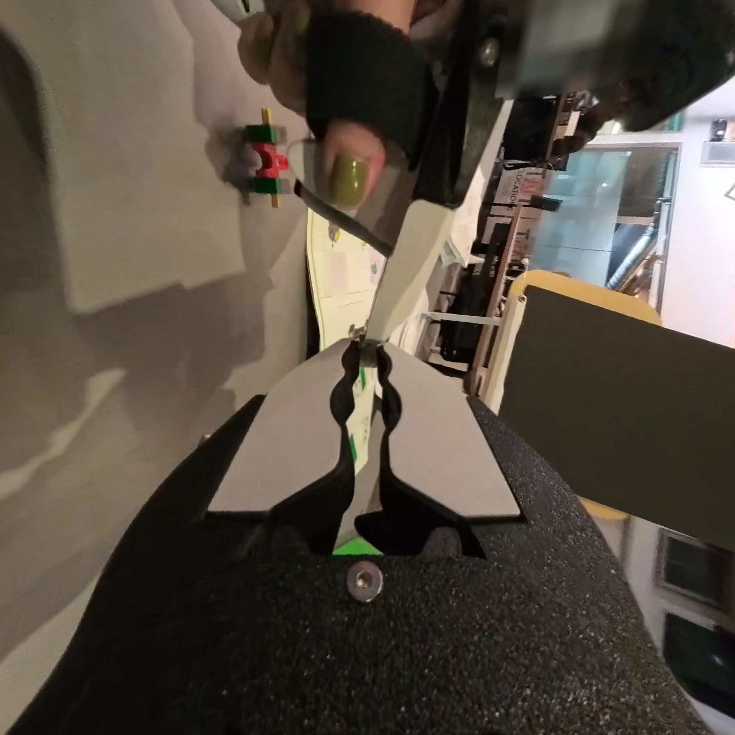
**Tell me the distance from the camera to the yellow-edged chair at x=596, y=358. Reply in plain English.**
18.2in, roughly.

**Tell me the distance from the camera to pixel x=586, y=166. Reply in plain English.**
180.5in, roughly.

**Tell me the distance from the camera to pixel x=624, y=434. Reply in plain English.**
17.2in, roughly.

**Tell me the distance from the camera to pixel x=586, y=237. Reply in plain English.**
167.5in, roughly.

**Tell me the distance from the camera to pixel x=327, y=73. Reply in plain English.**
3.3in, roughly.

**Tell me the distance from the camera to pixel x=328, y=392. Reply in plain English.**
3.8in, roughly.

**Determine whether pixel x=76, y=564 is located at a distance greater than 3in from the camera. Yes or no?**
Yes

**Is pixel x=229, y=335 more distant from the camera than 10in? Yes or no?**
No

